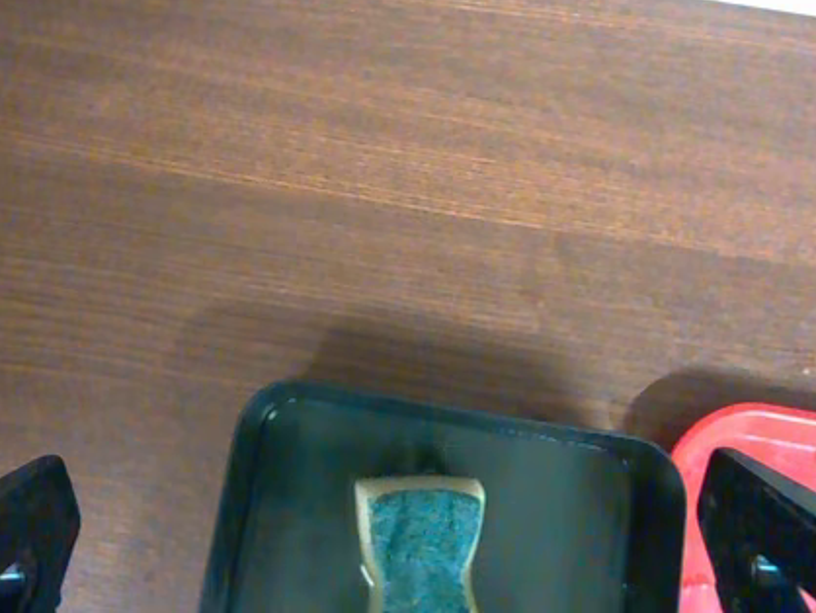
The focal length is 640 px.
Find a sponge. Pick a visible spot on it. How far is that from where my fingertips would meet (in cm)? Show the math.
Where the fingertips would meet: at (385, 487), depth ≈ 9.5 cm
Sponge: at (418, 512), depth ≈ 26.9 cm
Forward = object depth − fingertip depth = 26.9 − 9.5 = 17.4 cm
Right of the fingertips ≈ 1.2 cm
Down from the fingertips ≈ 7.2 cm
Straight-line distance = √(forward² + right² + down²) = √(17.4² + 1.2² + 7.2²) = 18.9 cm
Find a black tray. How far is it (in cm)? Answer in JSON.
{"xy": [582, 528], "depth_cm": 29.2}
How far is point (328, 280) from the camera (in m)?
0.317
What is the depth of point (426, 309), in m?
0.316
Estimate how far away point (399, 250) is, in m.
0.321
